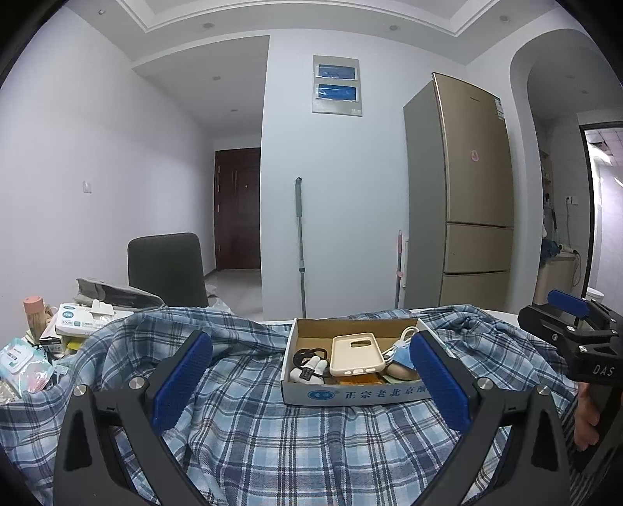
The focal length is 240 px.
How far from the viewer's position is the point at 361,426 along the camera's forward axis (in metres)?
0.221

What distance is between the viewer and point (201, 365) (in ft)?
0.303

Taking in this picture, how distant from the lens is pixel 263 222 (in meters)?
1.433

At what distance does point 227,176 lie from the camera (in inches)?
150.78

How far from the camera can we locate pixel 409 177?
1393 millimetres

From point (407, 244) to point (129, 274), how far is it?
5.245 ft

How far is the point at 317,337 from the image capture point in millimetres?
434

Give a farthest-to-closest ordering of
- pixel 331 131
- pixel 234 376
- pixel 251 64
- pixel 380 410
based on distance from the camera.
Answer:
1. pixel 251 64
2. pixel 331 131
3. pixel 234 376
4. pixel 380 410

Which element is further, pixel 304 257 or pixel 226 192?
pixel 226 192

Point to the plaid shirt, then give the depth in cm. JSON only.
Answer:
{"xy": [273, 440], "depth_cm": 20.4}

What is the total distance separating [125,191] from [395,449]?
2310mm

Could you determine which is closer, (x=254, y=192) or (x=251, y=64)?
(x=251, y=64)

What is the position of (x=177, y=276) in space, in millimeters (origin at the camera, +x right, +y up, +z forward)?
(-591, -62, 940)

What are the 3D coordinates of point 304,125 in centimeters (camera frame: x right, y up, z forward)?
(-4.3, 86.6, 133.8)

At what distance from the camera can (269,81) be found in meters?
1.251

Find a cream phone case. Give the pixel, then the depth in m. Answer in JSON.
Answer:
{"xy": [356, 354], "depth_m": 0.328}

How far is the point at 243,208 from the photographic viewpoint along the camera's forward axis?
12.903 feet

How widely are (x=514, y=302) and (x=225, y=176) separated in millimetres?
4316

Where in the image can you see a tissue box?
(78, 317)

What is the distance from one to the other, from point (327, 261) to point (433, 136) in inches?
38.60
